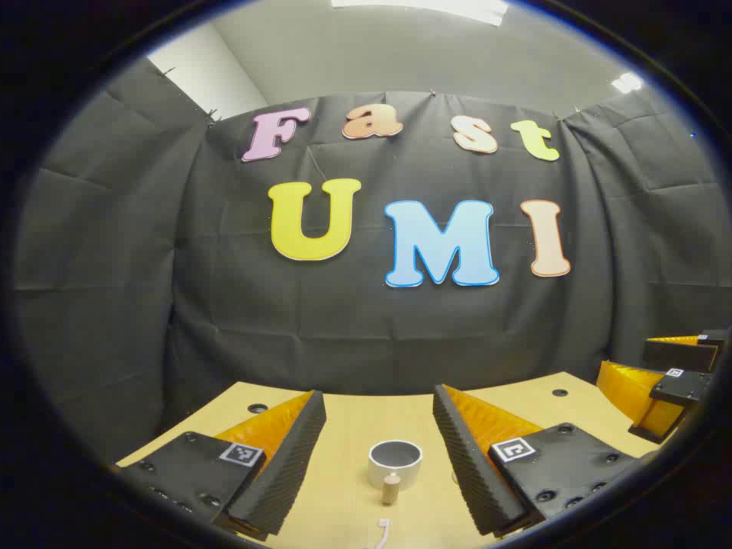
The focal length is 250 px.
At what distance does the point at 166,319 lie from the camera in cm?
70.7

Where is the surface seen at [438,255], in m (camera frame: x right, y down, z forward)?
(0.203, -0.060, 0.663)

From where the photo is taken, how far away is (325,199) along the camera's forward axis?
718 mm

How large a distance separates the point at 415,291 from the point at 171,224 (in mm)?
958

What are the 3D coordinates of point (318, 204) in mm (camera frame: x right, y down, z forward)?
(-147, -246, 717)

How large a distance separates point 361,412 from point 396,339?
0.265m

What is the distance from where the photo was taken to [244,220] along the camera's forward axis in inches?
28.92

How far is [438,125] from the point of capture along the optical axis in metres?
0.687

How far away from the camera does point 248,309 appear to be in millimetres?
714

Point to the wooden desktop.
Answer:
(352, 426)

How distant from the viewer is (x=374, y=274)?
705mm

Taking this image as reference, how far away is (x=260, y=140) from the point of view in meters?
0.742

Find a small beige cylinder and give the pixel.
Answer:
[391, 488]

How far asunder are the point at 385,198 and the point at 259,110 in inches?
30.36

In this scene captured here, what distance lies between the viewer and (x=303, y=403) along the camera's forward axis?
0.119m

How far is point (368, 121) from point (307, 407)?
0.914m
